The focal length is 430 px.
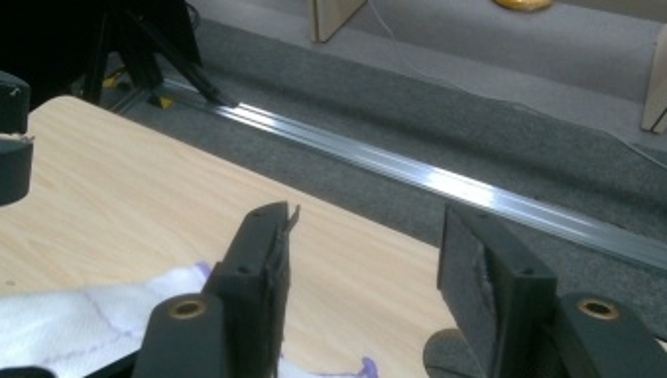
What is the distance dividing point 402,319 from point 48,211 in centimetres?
35.4

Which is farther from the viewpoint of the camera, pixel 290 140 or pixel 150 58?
pixel 150 58

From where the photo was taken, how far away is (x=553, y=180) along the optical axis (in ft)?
3.998

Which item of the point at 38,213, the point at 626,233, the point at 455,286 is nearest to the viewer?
the point at 455,286

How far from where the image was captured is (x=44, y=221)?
40.5cm

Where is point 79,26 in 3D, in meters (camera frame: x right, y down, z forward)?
(-0.750, -0.479, 1.262)

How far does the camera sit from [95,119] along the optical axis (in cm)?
50.0

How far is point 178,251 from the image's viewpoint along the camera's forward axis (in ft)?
1.246

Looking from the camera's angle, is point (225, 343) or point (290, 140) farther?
point (290, 140)

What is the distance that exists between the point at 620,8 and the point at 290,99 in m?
0.981

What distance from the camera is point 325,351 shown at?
0.318 metres

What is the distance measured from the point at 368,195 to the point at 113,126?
798 millimetres

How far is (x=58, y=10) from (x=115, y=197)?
42.08 inches

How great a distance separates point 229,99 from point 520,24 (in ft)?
3.873

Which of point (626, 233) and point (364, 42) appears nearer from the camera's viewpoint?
point (626, 233)

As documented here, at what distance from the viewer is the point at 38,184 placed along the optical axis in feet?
1.437

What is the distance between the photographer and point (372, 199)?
1.190 metres

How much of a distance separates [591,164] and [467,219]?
1.363 metres

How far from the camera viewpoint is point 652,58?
61.25 inches

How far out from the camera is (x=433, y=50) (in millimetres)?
1627

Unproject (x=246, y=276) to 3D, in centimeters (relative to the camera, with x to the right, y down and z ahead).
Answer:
(-1.5, 1.5, 7.2)

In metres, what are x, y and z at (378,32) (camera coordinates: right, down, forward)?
(0.177, -0.614, 1.711)

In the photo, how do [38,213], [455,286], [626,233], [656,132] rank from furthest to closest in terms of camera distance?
[656,132]
[626,233]
[38,213]
[455,286]
